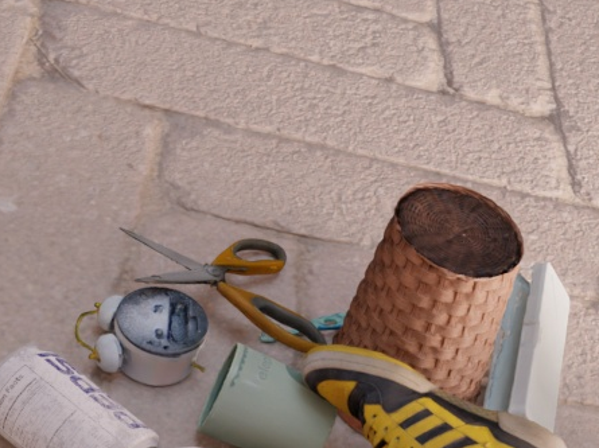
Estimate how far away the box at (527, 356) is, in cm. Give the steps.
Endpoints: (542, 261), (521, 416)
Actual size ≈ 15.4 cm
Size in pixels = √((542 - 521)² + (416 - 261)²) = 156 px
Focal length ≈ 1240 px
Depth = focal length · actual size / size in pixels = 1240 · 15.4 / 156 = 122.4 cm
